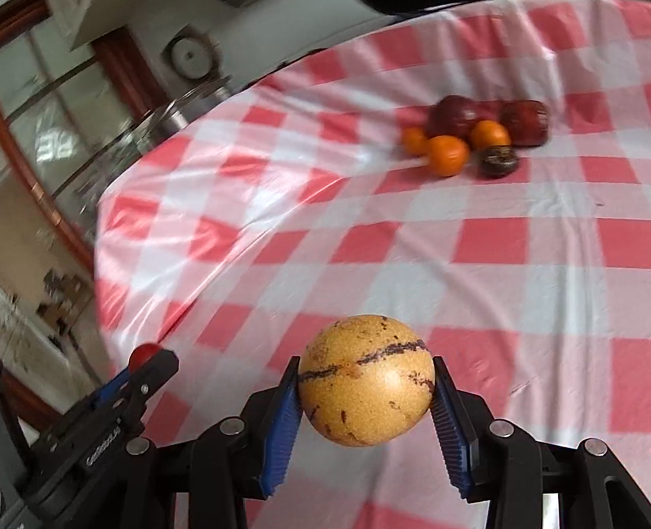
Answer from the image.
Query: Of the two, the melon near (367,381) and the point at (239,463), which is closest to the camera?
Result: The point at (239,463).
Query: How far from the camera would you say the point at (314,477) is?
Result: ~15.2 cm.
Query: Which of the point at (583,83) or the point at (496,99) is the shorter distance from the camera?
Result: The point at (583,83).
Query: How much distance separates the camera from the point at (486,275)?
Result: ~20.1 cm.
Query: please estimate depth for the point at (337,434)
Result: ~9.3 cm.
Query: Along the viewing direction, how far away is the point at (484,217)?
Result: ~24.4 cm.
